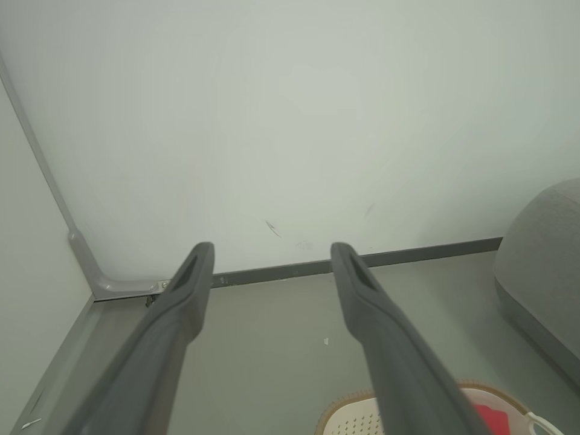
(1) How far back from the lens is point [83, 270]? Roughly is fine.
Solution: 69 cm
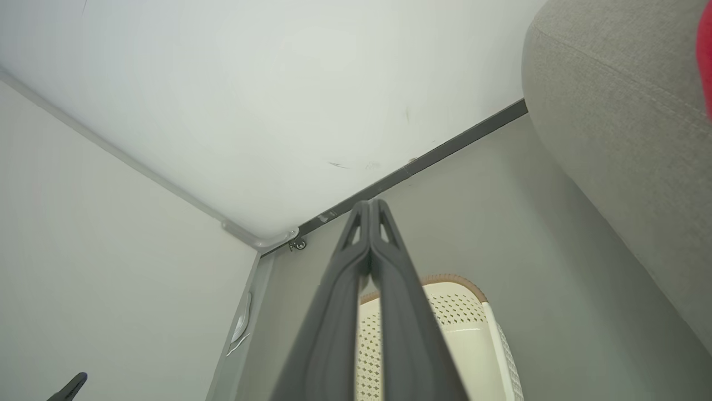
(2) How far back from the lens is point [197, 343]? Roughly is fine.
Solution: 76 cm
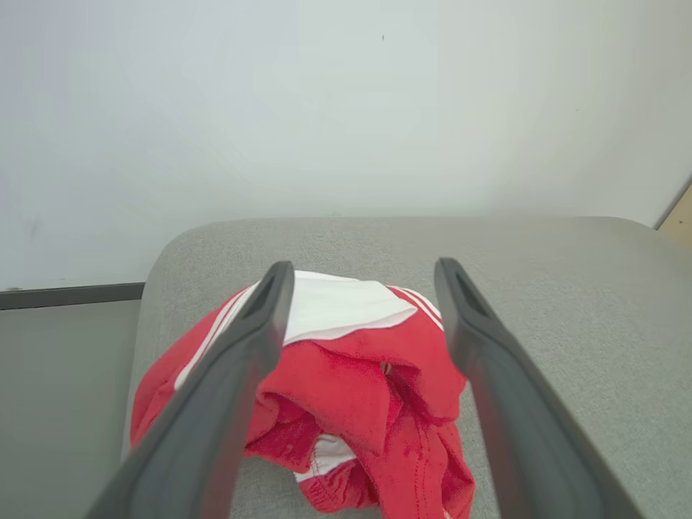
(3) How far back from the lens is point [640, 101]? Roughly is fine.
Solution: 85 cm
